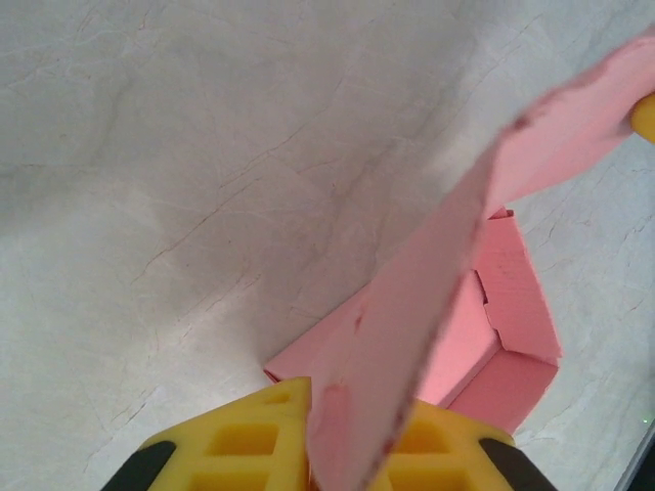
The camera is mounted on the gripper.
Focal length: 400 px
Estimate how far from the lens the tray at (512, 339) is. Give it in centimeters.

26.1 cm

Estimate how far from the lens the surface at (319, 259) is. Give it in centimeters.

20.8 cm

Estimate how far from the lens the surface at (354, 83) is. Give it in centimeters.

21.7 cm

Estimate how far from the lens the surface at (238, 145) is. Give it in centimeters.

18.6 cm

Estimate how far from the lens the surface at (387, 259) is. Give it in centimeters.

22.9 cm

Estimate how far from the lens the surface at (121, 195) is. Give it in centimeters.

16.3 cm

